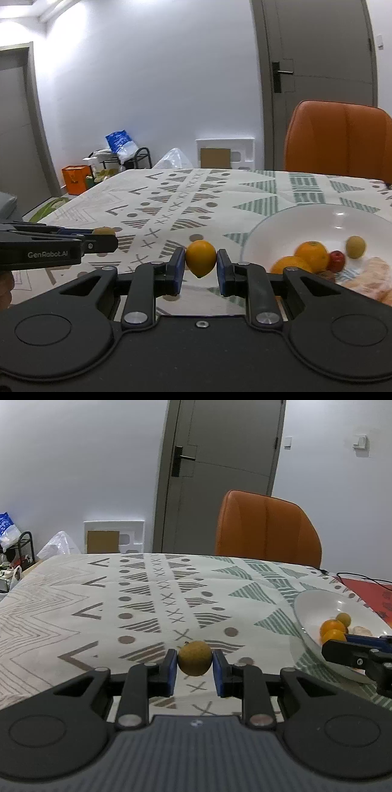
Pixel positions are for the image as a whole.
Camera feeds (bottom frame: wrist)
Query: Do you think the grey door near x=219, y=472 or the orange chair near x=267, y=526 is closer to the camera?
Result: the orange chair
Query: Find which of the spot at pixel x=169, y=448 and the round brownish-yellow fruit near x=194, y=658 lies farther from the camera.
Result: the spot at pixel x=169, y=448
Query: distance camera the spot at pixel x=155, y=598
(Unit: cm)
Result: about 32.2 cm
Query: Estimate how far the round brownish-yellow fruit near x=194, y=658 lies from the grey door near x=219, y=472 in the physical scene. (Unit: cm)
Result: about 163.8 cm
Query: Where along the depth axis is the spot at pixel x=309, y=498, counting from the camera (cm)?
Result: about 120.1 cm
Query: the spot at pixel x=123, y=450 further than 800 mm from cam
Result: yes
